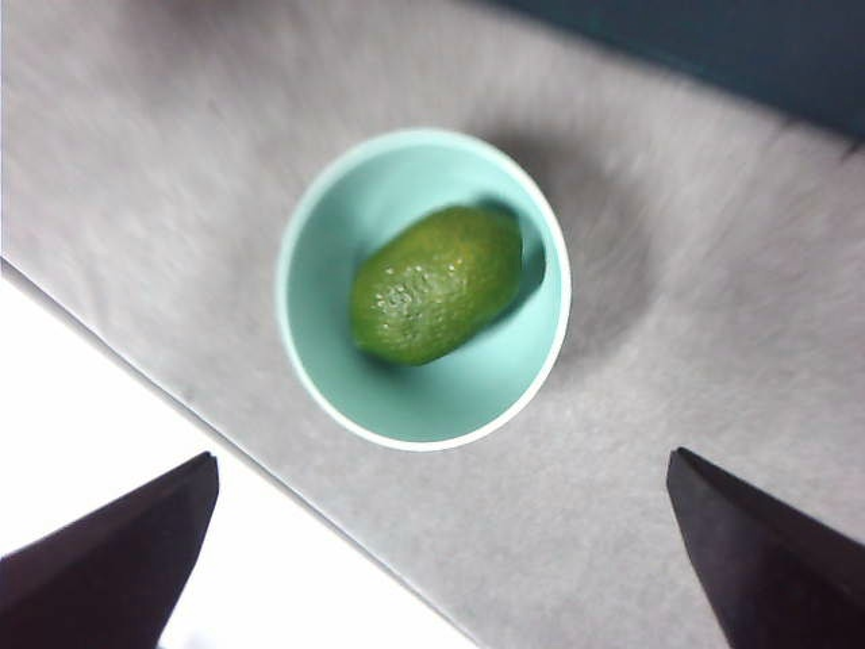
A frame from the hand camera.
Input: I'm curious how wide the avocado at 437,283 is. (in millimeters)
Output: 52 mm
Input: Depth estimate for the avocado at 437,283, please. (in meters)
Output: 0.238 m
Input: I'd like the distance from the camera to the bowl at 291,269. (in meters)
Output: 0.264 m
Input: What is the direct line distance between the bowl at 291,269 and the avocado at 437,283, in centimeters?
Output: 6.9 cm
